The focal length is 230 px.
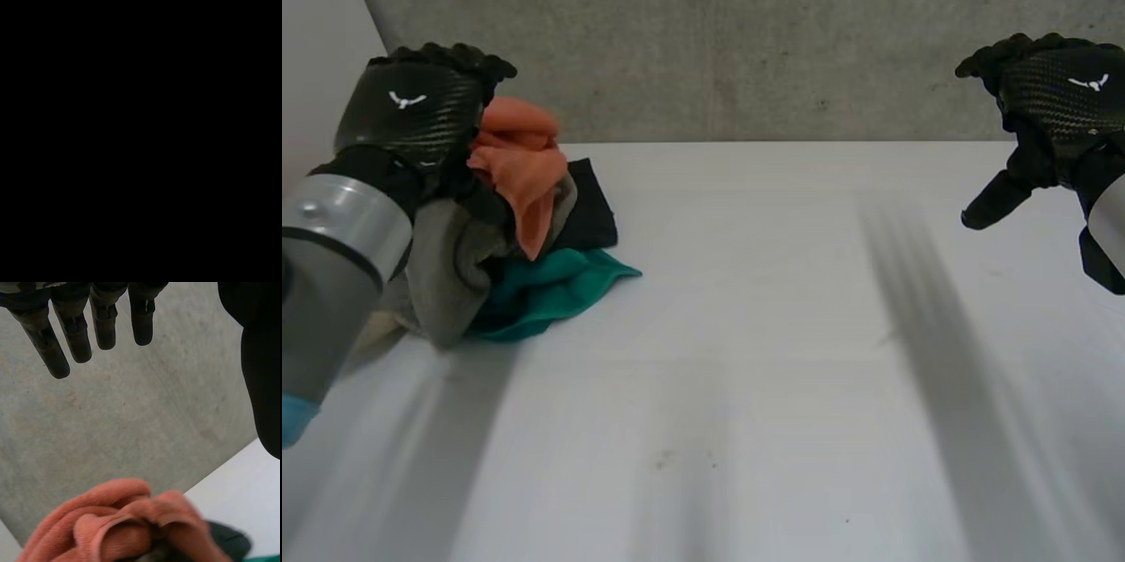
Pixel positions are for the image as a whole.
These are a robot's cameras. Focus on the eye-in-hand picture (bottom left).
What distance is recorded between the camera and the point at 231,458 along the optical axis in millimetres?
701

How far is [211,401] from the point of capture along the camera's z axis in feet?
2.302

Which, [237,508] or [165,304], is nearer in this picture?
[237,508]

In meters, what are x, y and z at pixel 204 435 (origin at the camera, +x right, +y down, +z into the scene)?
(0.198, 0.040, 0.696)

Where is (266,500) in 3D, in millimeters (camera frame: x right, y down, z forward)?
(243, 152, 425)

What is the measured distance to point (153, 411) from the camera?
67.2cm

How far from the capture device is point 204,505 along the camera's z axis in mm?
547

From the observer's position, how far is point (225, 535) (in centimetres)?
33.7

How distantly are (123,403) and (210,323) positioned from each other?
374mm

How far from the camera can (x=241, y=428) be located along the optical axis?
2.347ft

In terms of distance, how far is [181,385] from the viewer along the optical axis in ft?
2.255

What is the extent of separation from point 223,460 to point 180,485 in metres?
0.156

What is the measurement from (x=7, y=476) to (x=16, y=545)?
18.0 centimetres

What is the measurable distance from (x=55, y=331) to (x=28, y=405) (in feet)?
0.699

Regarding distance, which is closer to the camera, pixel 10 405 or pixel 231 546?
pixel 231 546

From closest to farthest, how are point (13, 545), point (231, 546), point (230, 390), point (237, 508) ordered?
point (231, 546) → point (237, 508) → point (13, 545) → point (230, 390)

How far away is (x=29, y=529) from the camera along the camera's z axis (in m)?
0.613

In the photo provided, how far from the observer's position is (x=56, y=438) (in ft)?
2.065

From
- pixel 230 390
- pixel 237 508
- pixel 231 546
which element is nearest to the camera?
pixel 231 546

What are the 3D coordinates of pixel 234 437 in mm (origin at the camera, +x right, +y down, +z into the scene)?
(298, 49, 711)

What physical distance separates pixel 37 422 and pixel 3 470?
5.90 inches

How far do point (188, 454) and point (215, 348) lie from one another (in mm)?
343
